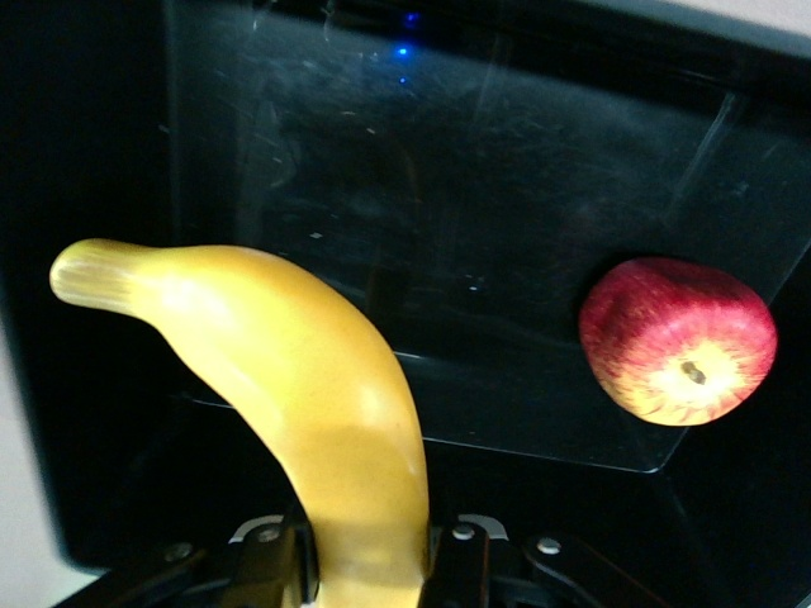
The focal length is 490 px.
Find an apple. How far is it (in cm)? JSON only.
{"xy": [679, 338], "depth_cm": 18.5}
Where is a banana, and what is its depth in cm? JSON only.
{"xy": [274, 341], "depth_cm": 10.9}
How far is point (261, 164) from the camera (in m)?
0.214
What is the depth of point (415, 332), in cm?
25.7
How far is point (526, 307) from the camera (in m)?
0.249
